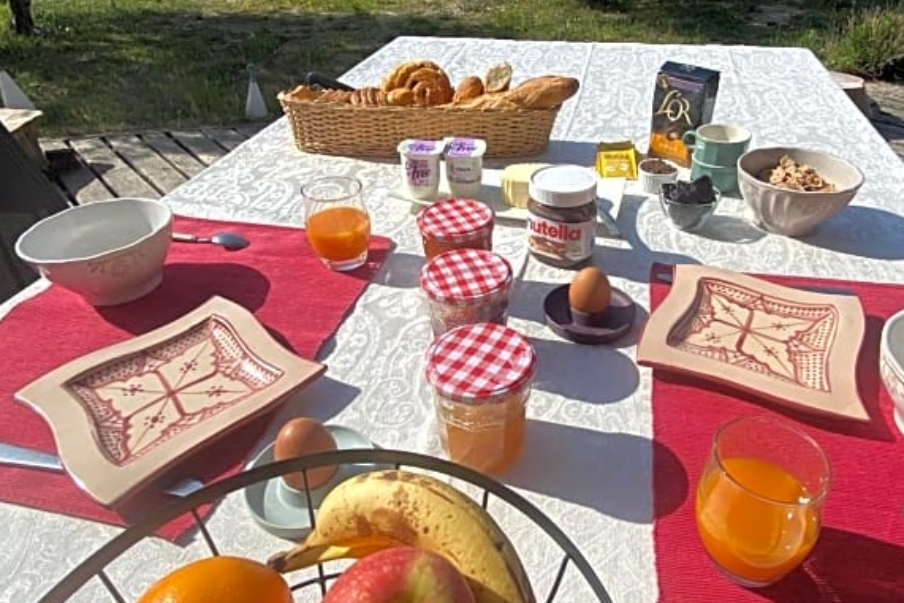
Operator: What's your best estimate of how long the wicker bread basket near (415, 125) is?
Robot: Roughly 29.3 cm.
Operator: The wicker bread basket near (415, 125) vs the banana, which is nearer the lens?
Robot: The banana.
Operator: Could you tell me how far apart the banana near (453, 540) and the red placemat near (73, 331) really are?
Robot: Roughly 41.1 cm.
